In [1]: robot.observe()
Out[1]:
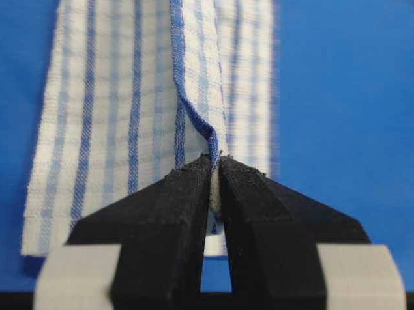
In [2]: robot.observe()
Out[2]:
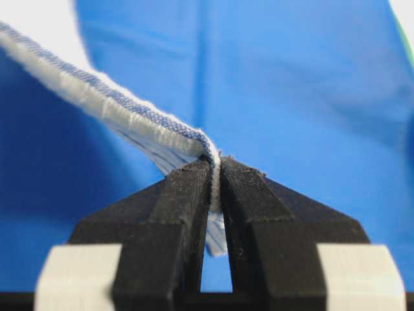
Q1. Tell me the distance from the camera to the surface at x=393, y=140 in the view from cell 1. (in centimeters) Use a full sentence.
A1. The distance from the camera to the surface at x=393, y=140 in the view from cell 1 is 28.8 cm.

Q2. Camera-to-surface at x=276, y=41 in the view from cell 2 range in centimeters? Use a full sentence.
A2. The surface at x=276, y=41 in the view from cell 2 lies at roughly 42.5 cm from the camera.

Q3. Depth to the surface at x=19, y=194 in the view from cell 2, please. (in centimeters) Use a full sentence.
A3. The surface at x=19, y=194 in the view from cell 2 appears at a camera distance of 29.4 cm.

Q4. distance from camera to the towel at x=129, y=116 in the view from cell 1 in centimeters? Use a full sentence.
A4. The distance from the camera to the towel at x=129, y=116 in the view from cell 1 is 23.5 cm.

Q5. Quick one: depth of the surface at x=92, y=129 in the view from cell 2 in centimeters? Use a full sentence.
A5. The depth of the surface at x=92, y=129 in the view from cell 2 is 32.9 cm.

